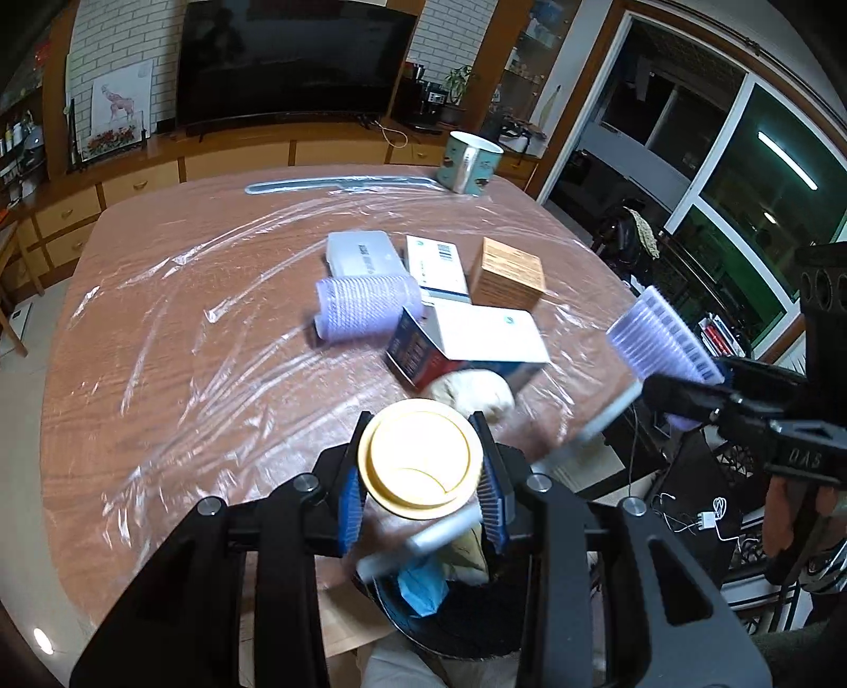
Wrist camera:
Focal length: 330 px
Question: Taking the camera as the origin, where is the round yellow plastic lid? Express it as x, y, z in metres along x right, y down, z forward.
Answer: (0.000, 0.031, 0.087)

